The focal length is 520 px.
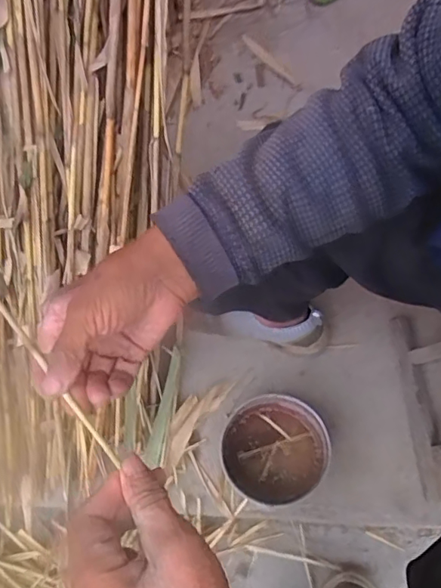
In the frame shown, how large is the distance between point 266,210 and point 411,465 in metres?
0.615

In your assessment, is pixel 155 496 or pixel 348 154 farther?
pixel 348 154

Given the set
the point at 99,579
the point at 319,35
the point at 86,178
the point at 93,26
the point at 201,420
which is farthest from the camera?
the point at 319,35

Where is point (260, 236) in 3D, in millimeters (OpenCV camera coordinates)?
(29, -40, 374)

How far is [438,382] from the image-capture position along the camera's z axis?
85.0cm

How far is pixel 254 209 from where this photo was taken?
14.63 inches

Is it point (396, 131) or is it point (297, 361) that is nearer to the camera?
point (396, 131)

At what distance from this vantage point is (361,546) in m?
0.800

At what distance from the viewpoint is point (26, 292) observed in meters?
0.676

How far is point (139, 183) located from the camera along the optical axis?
2.264 ft

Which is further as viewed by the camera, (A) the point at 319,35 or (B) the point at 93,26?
(A) the point at 319,35

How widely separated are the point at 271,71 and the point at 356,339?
24.85 inches

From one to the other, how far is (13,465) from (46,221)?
411mm

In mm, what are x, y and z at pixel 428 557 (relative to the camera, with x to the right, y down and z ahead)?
(186, 235, 450)

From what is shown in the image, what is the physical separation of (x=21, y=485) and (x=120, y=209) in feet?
1.536

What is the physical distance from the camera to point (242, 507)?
78.2 centimetres

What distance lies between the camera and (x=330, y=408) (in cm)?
86.2

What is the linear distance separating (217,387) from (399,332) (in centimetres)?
32.6

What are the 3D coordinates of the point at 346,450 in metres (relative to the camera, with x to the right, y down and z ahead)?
(0.203, 0.253, 0.824)

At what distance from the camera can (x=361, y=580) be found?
71.9 cm

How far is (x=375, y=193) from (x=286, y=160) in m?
0.075

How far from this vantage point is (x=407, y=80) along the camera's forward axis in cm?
35.7

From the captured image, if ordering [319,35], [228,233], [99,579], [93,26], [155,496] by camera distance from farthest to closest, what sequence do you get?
[319,35], [93,26], [228,233], [155,496], [99,579]
